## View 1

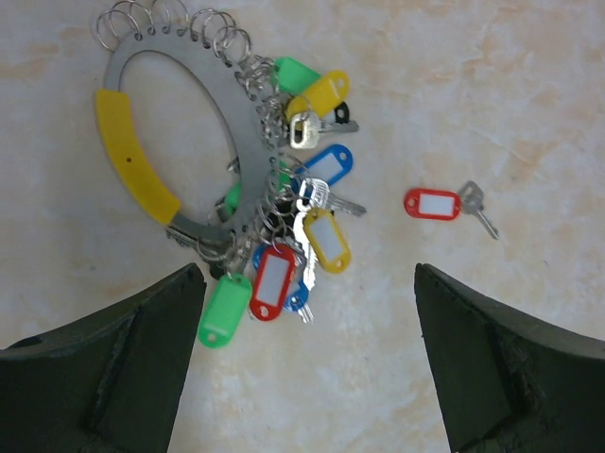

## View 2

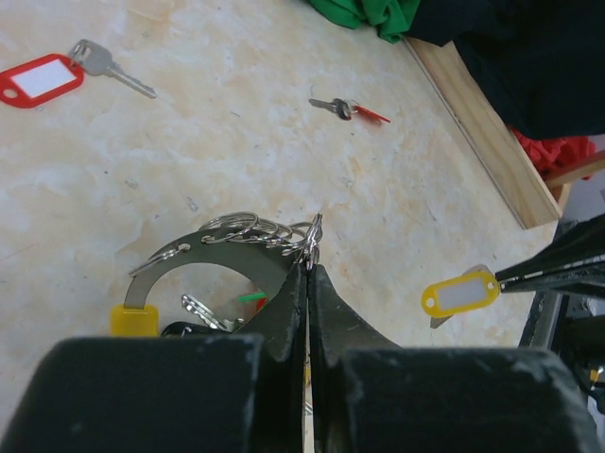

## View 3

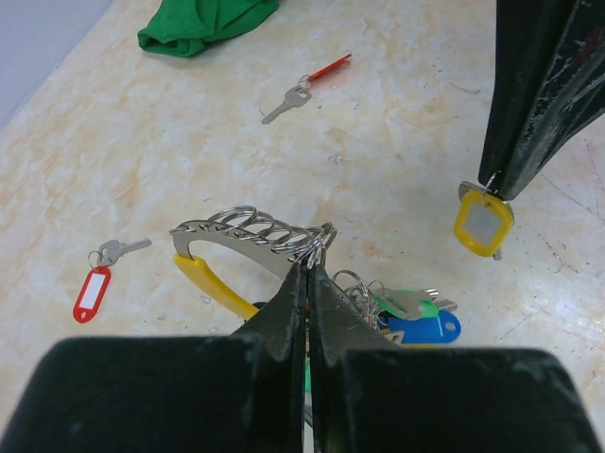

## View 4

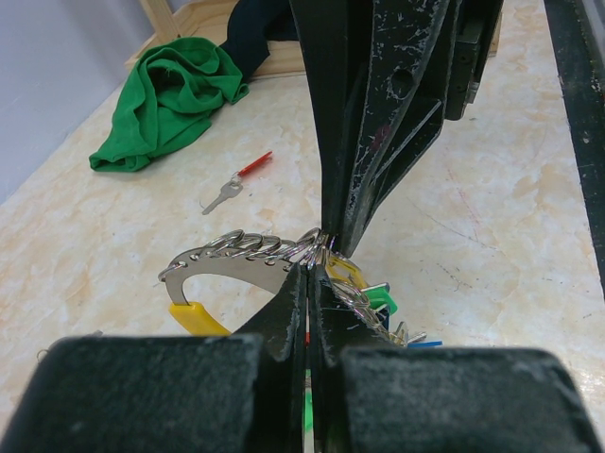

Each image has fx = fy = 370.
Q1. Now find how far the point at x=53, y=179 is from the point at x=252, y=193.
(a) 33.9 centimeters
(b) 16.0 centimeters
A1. (a) 33.9 centimeters

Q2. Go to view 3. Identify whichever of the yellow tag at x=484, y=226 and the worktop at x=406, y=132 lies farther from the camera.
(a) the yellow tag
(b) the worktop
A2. (b) the worktop

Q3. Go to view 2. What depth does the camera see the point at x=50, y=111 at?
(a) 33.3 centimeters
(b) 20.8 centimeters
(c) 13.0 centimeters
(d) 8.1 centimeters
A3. (b) 20.8 centimeters

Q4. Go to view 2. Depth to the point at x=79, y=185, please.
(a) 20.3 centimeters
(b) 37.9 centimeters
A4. (a) 20.3 centimeters

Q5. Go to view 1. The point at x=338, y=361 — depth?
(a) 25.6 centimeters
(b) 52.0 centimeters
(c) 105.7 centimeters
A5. (a) 25.6 centimeters

